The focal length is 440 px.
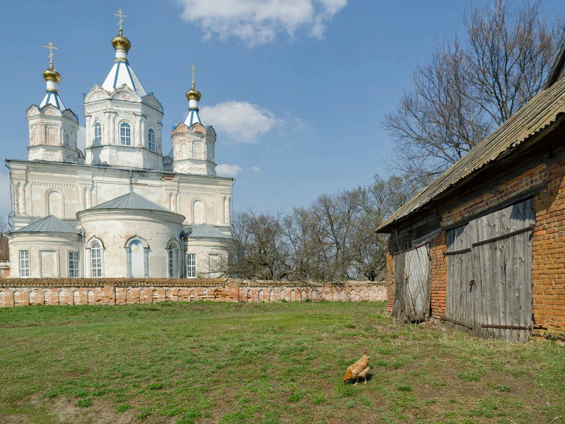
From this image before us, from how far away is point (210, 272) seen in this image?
2863cm

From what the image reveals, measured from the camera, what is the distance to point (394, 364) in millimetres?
5869

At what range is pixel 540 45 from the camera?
18.5 metres

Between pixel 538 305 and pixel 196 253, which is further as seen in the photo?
pixel 196 253

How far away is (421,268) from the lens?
1104 cm

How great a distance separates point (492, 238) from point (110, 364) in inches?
264

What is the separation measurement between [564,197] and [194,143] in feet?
112

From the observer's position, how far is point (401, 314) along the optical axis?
1207cm

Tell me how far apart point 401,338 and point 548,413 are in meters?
3.98

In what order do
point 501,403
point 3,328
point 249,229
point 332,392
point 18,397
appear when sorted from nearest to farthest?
point 501,403
point 332,392
point 18,397
point 3,328
point 249,229

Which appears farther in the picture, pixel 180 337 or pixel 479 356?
pixel 180 337

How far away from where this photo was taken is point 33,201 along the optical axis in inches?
1258

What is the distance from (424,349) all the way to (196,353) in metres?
3.78

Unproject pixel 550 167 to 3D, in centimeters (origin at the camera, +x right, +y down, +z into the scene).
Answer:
(370, -61, 597)

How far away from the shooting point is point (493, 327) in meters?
7.32

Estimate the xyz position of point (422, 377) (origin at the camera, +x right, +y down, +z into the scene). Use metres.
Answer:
(1.70, 2.02, 5.32)

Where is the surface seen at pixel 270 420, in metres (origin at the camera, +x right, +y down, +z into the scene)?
(-0.13, 2.22, 4.68)

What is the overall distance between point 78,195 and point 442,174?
28.1 metres

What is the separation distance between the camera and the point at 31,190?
32.0 metres

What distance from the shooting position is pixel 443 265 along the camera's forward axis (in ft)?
31.9

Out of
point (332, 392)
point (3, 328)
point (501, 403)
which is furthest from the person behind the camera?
point (3, 328)

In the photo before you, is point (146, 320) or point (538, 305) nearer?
point (538, 305)

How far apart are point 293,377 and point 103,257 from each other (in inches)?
933
